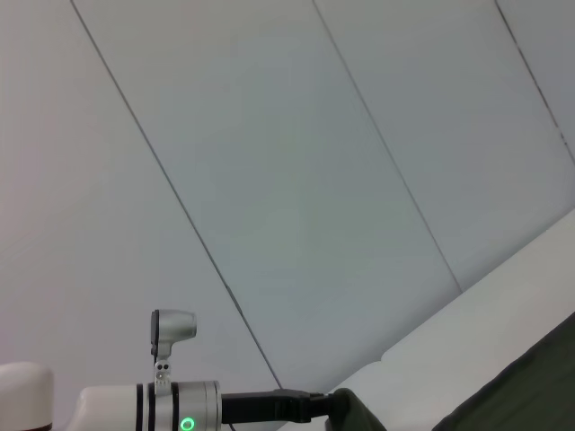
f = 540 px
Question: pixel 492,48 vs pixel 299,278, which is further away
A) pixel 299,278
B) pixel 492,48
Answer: B

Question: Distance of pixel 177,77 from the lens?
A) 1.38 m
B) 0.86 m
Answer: B

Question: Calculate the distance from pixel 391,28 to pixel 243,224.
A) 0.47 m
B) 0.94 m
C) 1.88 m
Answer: A

